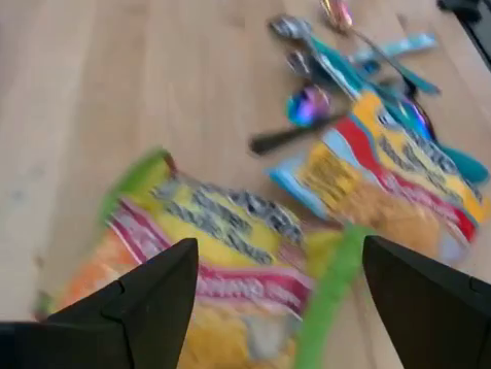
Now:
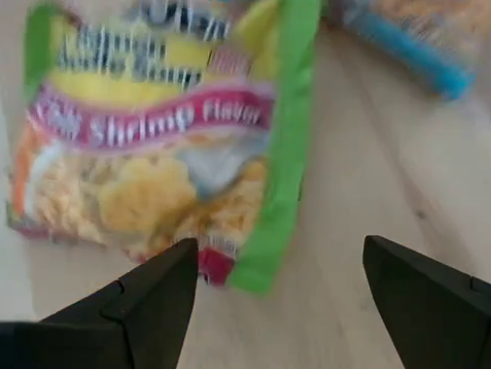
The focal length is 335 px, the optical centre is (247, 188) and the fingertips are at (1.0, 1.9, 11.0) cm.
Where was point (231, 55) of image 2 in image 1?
[295, 253]
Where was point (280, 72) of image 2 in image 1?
[324, 278]
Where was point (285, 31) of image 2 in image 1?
[340, 255]
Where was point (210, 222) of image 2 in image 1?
out of view
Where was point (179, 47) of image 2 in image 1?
[262, 234]
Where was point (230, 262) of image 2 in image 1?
out of view
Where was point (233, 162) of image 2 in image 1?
[278, 336]
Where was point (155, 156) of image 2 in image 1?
[227, 313]
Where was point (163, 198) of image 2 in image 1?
[222, 352]
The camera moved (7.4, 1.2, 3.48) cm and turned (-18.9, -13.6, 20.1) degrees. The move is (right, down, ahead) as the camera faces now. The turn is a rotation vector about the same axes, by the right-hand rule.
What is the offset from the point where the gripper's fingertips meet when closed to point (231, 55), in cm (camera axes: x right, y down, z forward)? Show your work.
In image 1: (295, 253)
Lens distortion: small
Without the rotation = (295, 253) rotated by (18.9, 13.6, -20.1) degrees = (381, 107)
Parallax in x = 381 - 231 = 150 px
Pixels from centre = 381 - 247 = 134 px
Depth = (focal length × move right - pixels from centre × move ahead) / parallax = (335 × 7.4 - 134 × 3.48) / 150 = (2479 - 466.32) / 150 = 2012.68 / 150 = 13.4 cm
Right of the camera = (x - centre x) × depth / focal length = (231 - 247) × 13.4 / 335 = -0.6 cm
Down from the camera = (y - centre y) × depth / focal length = (55 - 188) × 13.4 / 335 = -5.3 cm
Offset = (right, down, depth) - fingertips = (-0.6, -5.3, 13.4) - (1.0, 1.9, 11.0) = (-1.6, -7.2, 2.4) cm
Would the fingertips close on that exact spot? no
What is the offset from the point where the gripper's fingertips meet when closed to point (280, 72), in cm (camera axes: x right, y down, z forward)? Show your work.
In image 1: (324, 278)
Lens distortion: small
Without the rotation = (324, 278) rotated by (18.9, 13.6, -20.1) degrees = (420, 121)
Parallax in x = 420 - 280 = 140 px
Pixels from centre = 420 - 247 = 173 px
Depth = (focal length × move right - pixels from centre × move ahead) / parallax = (335 × 7.4 - 173 × 3.48) / 140 = (2479 - 602.04) / 140 = 1876.96 / 140 = 13.4 cm
Right of the camera = (x - centre x) × depth / focal length = (280 - 247) × 13.4 / 335 = 1.3 cm
Down from the camera = (y - centre y) × depth / focal length = (72 - 188) × 13.4 / 335 = -4.6 cm
Offset = (right, down, depth) - fingertips = (1.3, -4.6, 13.4) - (1.0, 1.9, 11.0) = (0.3, -6.5, 2.4) cm
Would the fingertips close on that exact spot? no
